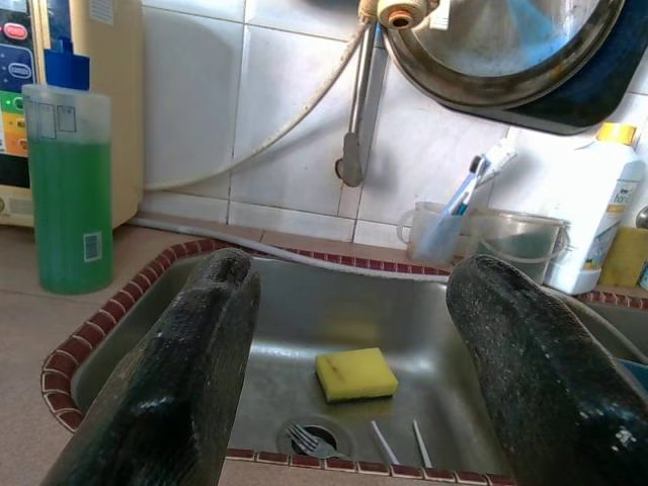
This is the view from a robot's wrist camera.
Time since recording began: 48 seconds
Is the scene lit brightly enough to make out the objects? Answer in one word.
Yes
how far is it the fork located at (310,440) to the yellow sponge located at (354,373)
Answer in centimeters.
10.7 centimetres
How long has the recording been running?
The recording has been running for 48 seconds.
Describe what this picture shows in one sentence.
Two dark gripper fingers reach over a metal sink holding a yellow sponge, a fork and two thin white sticks, with bottles and cups on the counter around it.
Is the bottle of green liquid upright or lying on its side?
Standing upright
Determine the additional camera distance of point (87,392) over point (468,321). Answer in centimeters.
18.9 centimetres
